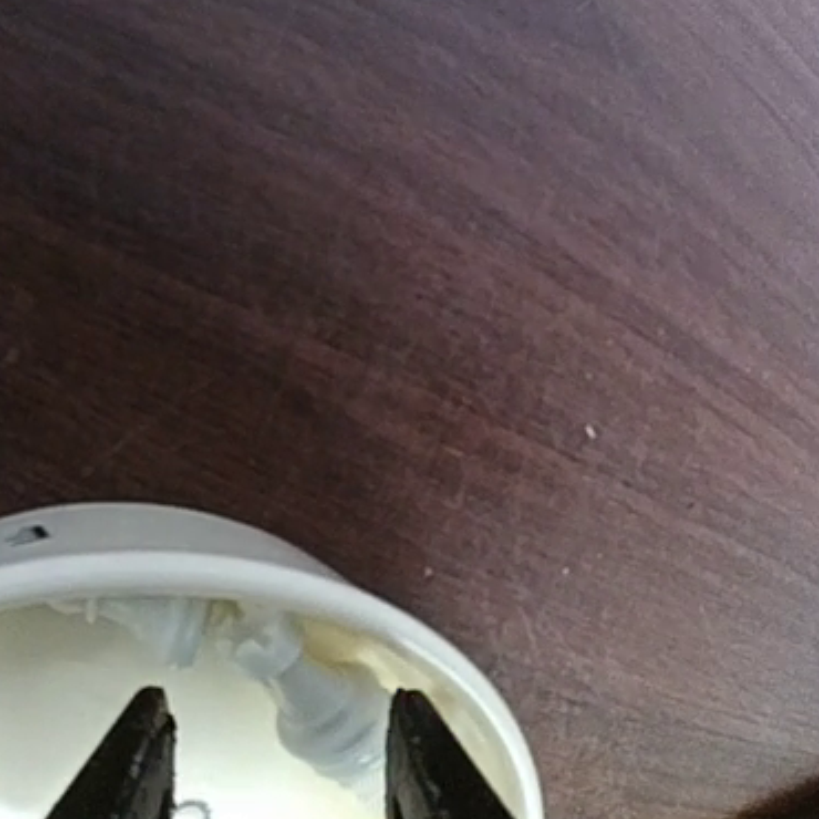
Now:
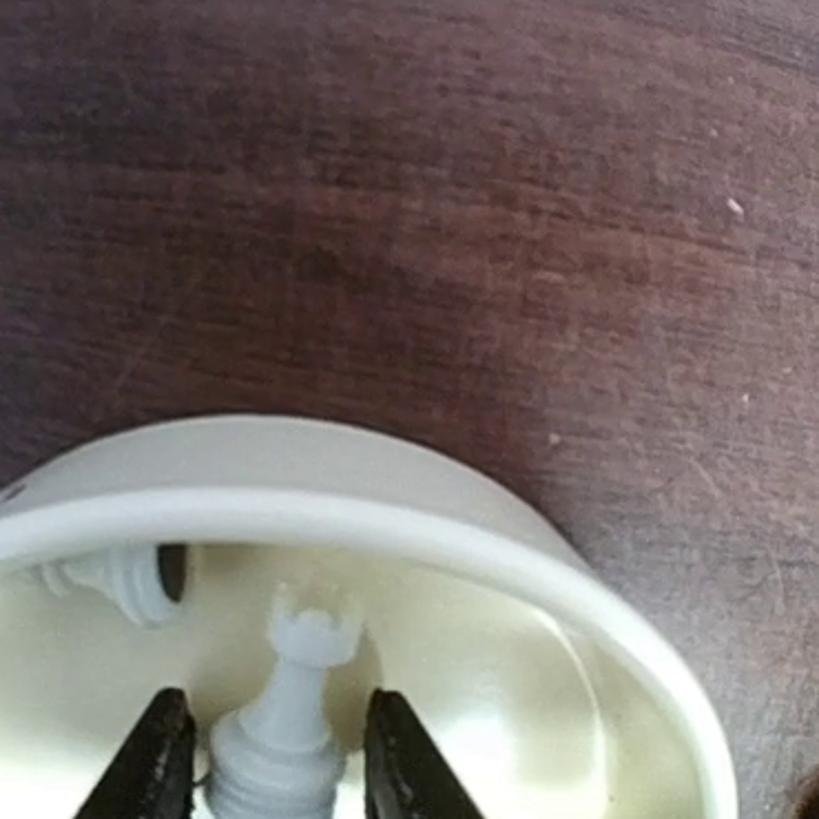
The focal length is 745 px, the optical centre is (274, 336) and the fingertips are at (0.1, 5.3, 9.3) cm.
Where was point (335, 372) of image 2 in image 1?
[286, 485]
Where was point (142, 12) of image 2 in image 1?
[223, 157]
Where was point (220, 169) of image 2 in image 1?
[246, 304]
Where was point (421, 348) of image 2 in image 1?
[352, 482]
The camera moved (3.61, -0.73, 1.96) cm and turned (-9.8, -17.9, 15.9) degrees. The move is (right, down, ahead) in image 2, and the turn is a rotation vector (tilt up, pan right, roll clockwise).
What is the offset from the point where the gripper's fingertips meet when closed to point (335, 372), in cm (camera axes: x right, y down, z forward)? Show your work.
Same point in image 1: (286, 485)
Lens distortion: small
With the camera's turn undone = (286, 485) rotated by (9.8, 17.9, -15.9) degrees = (548, 319)
Disparity in x = 548 - 335 = 213 px
Pixels from centre = 548 - 274 = 274 px
Depth = (focal length * move right - pixels from centre * move ahead) / disparity = (745 * 3.61 - 274 * 1.96) / 213 = (2689.45 - 537.04) / 213 = 2152.41 / 213 = 10.1 cm
Right of the camera = (x - centre x) * depth / focal length = (335 - 274) * 10.1 / 745 = 0.8 cm
Down from the camera = (y - centre y) * depth / focal length = (372 - 336) * 10.1 / 745 = 0.5 cm
Offset = (right, down, depth) - fingertips = (0.8, 0.5, 10.1) - (0.1, 5.3, 9.3) = (0.7, -4.8, 0.8) cm
Would the fingertips close on that exact spot? no
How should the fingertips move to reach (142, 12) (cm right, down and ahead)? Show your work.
Same point in image 1: (223, 157)
Lens distortion: noticeable, but triangulation still works here
With the camera's turn undone = (223, 157) rotated by (9.8, 17.9, -15.9) degrees = (390, 0)
Disparity in x = 390 - 142 = 248 px
Pixels from centre = 390 - 274 = 116 px
Depth = (focal length * move right - pixels from centre * move ahead) / disparity = (745 * 3.61 - 116 * 1.96) / 248 = (2689.45 - 227.36) / 248 = 2462.09 / 248 = 9.9 cm
Right of the camera ≈ -1.9 cm
Down from the camera ≈ -4.7 cm
Offset = (right, down, depth) - fingertips = (-1.9, -4.7, 9.9) - (0.1, 5.3, 9.3) = (-2.0, -10.0, 0.6) cm
Would the fingertips close on that exact spot? no
